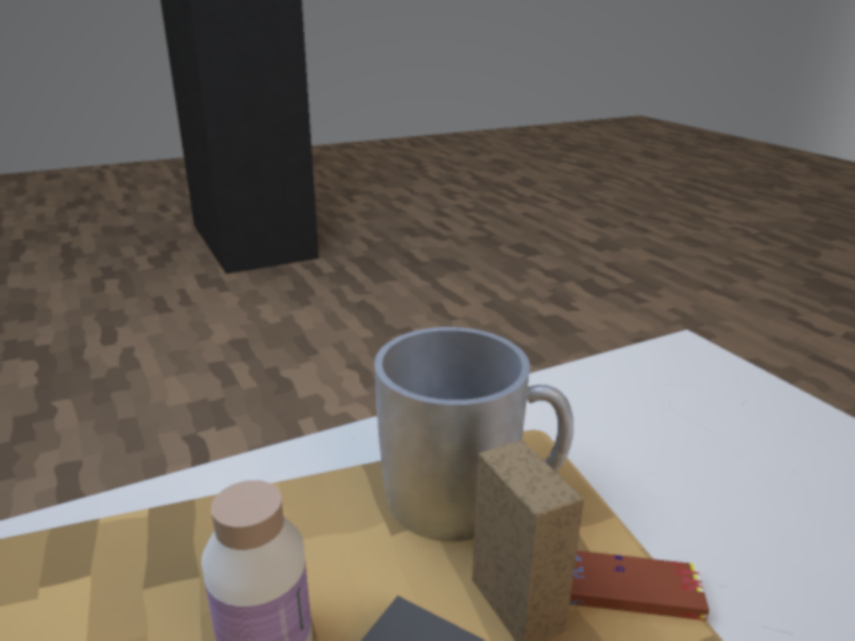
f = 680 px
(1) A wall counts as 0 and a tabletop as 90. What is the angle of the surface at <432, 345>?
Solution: 0 degrees
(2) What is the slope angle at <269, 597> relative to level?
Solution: 89 degrees
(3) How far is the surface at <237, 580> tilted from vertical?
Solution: 28 degrees
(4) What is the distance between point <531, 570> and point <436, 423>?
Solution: 3in
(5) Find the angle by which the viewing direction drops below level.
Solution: 26 degrees
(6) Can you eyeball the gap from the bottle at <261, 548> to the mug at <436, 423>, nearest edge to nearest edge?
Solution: 3in
